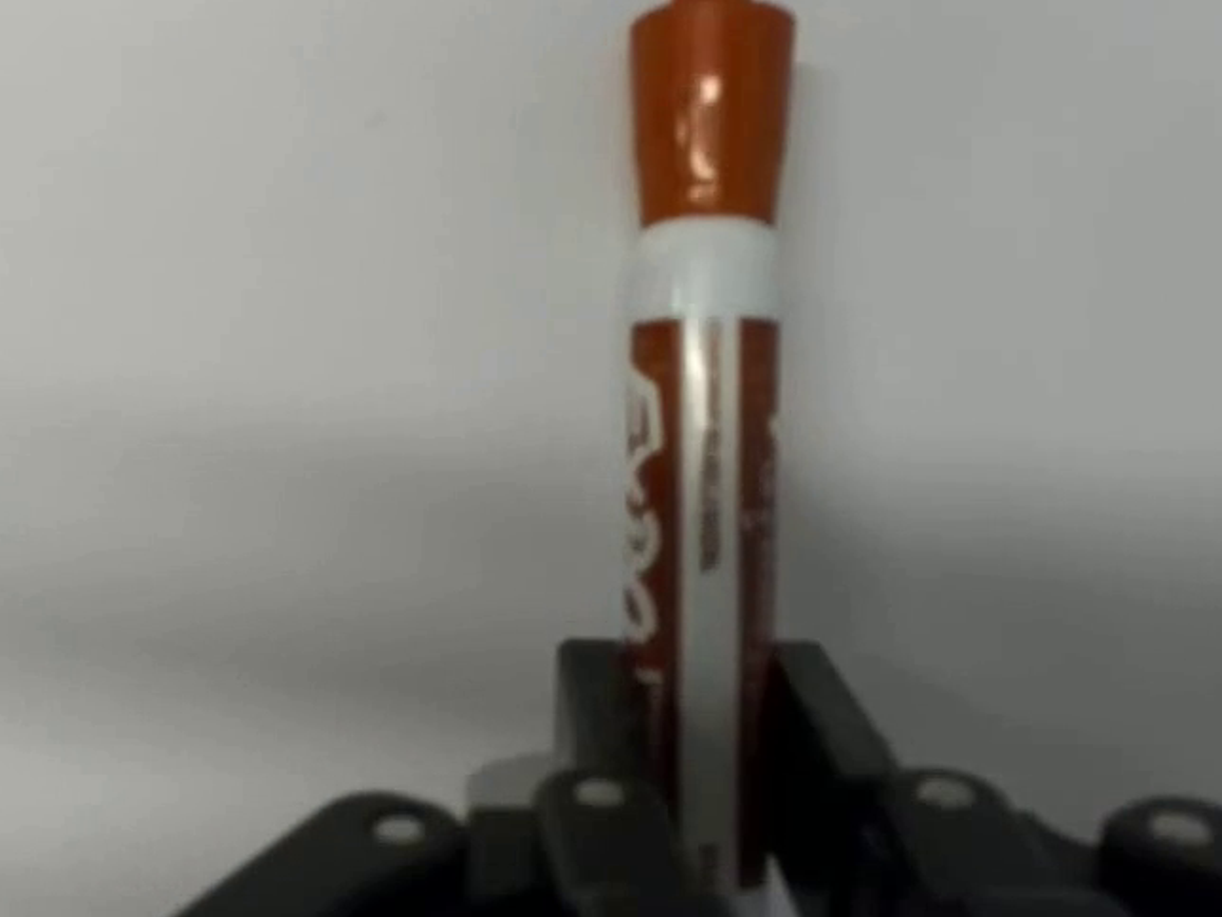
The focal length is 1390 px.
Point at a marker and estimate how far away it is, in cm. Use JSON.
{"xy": [716, 38], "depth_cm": 15.1}
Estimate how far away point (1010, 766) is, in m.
0.20
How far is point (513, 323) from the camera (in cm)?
17.2
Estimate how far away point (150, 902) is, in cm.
19.8
